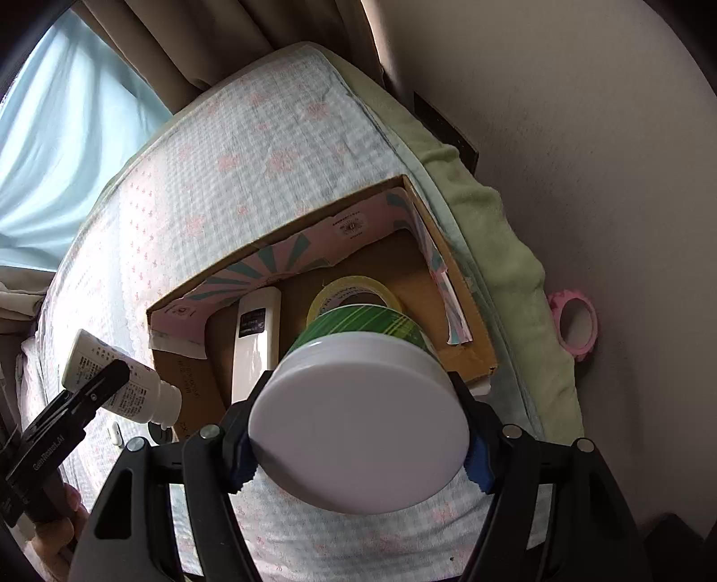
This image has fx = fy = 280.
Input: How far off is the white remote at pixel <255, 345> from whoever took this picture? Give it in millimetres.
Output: Close to 272 mm.
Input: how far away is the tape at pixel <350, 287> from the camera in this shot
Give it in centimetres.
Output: Somewhere near 26.2 cm.
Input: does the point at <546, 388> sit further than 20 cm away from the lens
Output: Yes.
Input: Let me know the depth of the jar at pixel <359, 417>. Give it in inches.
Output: I'd say 2.9 in.
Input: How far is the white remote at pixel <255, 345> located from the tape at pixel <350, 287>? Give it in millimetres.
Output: Approximately 117 mm.
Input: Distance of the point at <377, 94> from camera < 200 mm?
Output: No.
